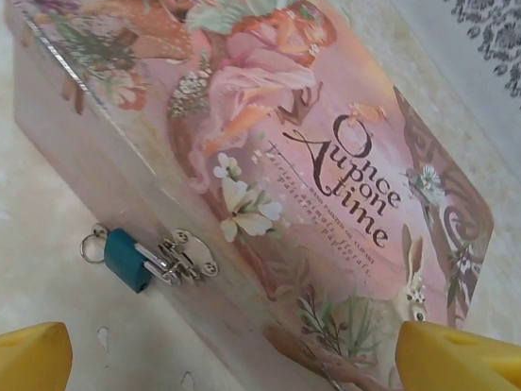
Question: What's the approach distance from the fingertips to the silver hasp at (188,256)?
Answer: 5.1 centimeters

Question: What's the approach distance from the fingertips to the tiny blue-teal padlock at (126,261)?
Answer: 7.7 centimeters

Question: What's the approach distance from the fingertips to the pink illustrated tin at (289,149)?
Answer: 9.6 centimeters

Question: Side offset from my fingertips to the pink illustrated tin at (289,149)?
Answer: right: 2.6 centimeters

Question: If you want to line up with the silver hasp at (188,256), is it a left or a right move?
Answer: left

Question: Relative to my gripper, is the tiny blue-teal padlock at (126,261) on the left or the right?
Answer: left

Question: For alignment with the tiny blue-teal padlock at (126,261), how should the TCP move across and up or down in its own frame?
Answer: left: 5.0 centimeters, down: 3.0 centimeters

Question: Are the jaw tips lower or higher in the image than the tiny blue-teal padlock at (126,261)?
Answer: lower

